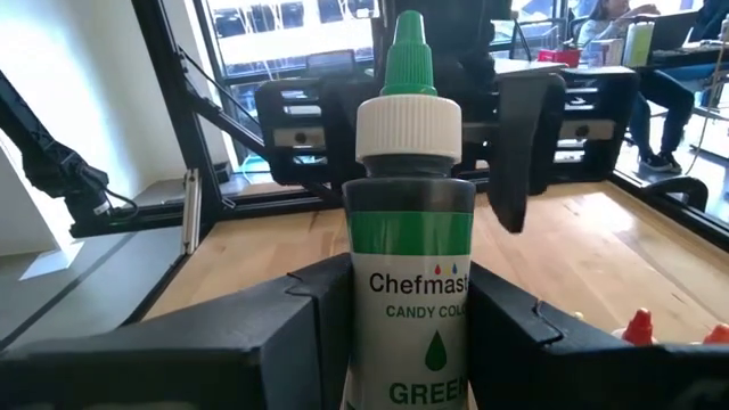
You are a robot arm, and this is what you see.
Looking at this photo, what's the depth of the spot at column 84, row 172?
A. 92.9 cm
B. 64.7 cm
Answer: B.
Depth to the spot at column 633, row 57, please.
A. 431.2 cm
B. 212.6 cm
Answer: B.
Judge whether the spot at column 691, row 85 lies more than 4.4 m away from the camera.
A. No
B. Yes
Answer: A.
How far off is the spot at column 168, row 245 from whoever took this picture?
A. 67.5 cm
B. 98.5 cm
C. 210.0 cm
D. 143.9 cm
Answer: A.
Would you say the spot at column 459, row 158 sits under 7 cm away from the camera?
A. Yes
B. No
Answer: B.
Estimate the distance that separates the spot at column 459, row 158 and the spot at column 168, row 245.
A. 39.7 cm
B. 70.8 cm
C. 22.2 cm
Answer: B.
